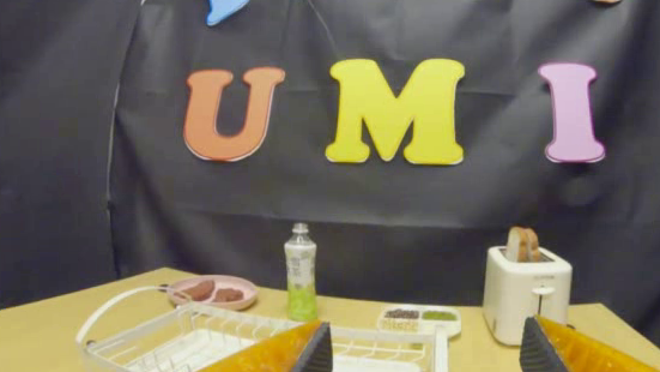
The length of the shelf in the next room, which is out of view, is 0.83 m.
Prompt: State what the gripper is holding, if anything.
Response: Nothing

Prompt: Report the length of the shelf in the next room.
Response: The shelf in the next room is 0.83 m long.

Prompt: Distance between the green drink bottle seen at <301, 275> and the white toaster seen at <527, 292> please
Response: 395mm or so.

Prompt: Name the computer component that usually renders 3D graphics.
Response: The graphics card (GPU)

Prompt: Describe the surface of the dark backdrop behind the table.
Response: The backdrop is plain black with visible creases and wrinkles.

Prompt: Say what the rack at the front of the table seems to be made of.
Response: White-coated metal wire

